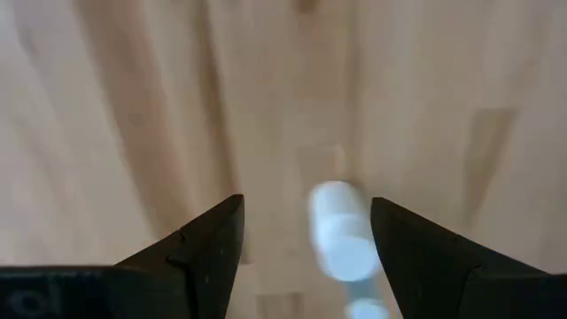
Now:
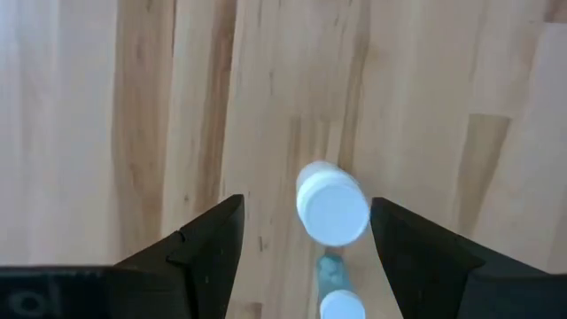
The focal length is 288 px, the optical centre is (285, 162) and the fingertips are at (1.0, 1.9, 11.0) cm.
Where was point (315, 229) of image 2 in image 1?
[335, 265]
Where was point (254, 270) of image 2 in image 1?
[288, 271]
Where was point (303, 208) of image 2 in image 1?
[325, 244]
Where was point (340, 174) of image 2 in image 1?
[349, 203]
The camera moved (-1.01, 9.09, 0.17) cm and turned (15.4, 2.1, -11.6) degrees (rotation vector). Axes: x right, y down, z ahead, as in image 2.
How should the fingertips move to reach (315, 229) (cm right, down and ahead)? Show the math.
Same point in image 1: (335, 265)
Lens distortion: small
With the camera's turn undone = (335, 265) rotated by (-15.4, -2.1, 11.6) degrees = (298, 372)
Disparity in y = 372 − 229 = 143 px
Pixels from centre = 372 − 162 = 210 px
Depth = (focal length × move down − pixels from centre × move ahead) / disparity = (288 × 9.09 − 210 × 0.17) / 143 = (2617.92 − 35.7) / 143 = 2582.22 / 143 = 18.1 cm
Right of the camera = (x − centre x) × depth / focal length = (315 − 285) × 18.1 / 288 = 1.9 cm
Down from the camera = (y − centre y) × depth / focal length = (229 − 162) × 18.1 / 288 = 4.2 cm
Offset = (right, down, depth) − fingertips = (1.9, 4.2, 18.1) − (1.0, 1.9, 11.0) = (0.9, 2.3, 7.1) cm
Is that point where the fingertips would close? no
